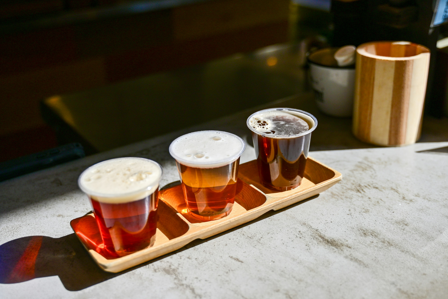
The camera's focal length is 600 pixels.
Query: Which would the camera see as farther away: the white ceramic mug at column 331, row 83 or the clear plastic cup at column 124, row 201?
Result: the white ceramic mug
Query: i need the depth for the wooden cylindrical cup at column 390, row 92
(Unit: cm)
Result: 70.6 cm
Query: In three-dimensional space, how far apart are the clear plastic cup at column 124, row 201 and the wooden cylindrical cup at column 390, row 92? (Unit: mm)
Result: 360 mm
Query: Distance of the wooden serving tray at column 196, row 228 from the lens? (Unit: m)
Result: 0.557 m
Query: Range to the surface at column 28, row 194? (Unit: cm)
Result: 66.1 cm
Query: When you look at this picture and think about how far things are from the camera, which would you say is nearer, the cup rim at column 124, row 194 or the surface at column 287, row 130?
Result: the cup rim at column 124, row 194
